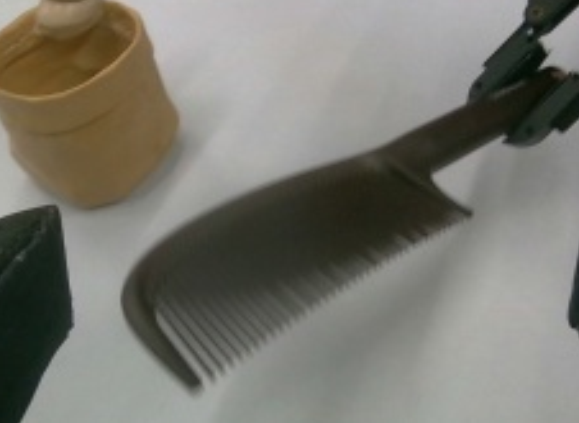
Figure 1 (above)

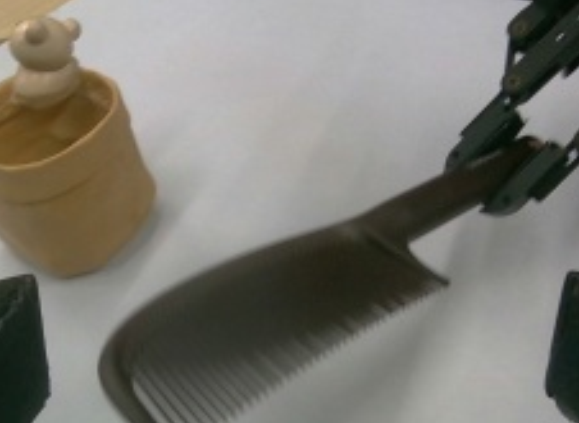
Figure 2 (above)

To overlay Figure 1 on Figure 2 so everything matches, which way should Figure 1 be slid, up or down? down
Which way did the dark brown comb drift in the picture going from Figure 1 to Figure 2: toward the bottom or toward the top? toward the bottom
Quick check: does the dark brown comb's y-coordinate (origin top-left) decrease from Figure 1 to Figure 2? no
